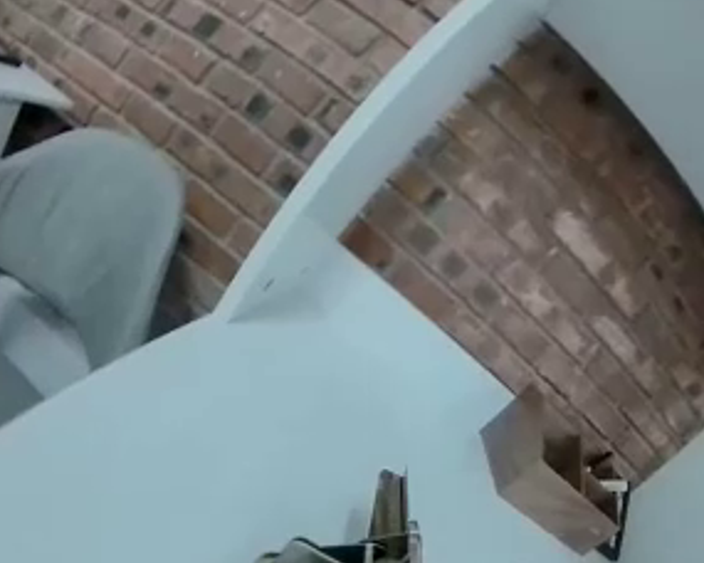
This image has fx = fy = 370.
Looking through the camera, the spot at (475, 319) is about 59.0 centimeters away.
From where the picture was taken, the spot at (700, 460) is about 41.7 centimeters away.
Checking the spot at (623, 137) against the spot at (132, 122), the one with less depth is the spot at (623, 137).
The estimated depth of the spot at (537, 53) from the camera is 51.8 centimeters.
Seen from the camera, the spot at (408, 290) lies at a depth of 60.1 centimeters.
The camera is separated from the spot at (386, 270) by 60.3 centimeters.
